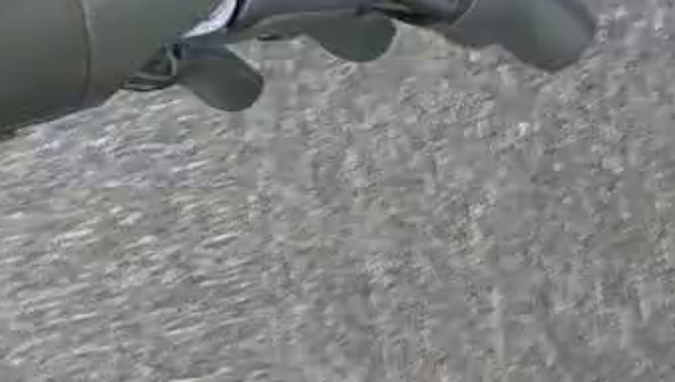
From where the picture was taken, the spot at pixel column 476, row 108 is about 0.638 m away.
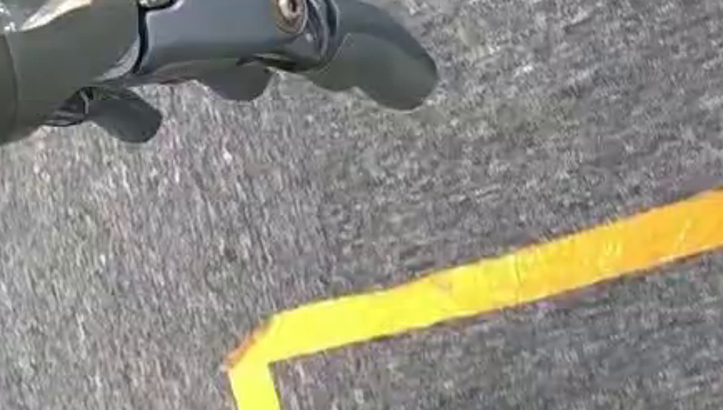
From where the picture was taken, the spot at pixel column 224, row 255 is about 0.654 m away.
